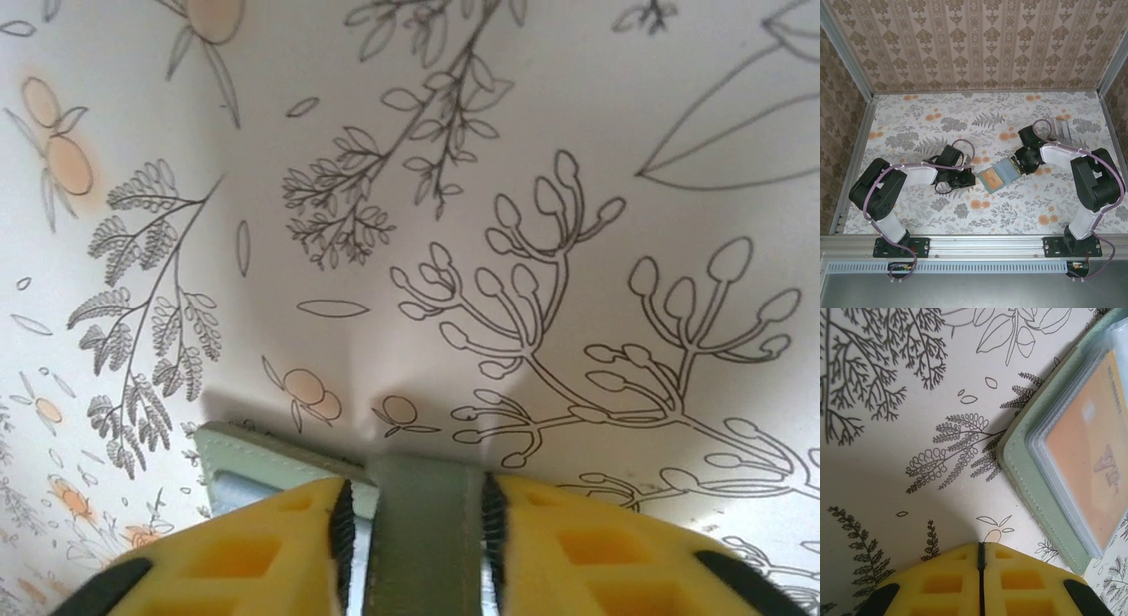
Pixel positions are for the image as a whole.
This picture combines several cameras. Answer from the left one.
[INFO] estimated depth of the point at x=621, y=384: 74 mm.
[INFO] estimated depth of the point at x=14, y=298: 122 mm.
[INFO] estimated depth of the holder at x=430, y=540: 88 mm.
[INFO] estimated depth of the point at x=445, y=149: 66 mm.
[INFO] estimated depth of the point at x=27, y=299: 120 mm.
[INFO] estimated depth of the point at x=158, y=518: 156 mm.
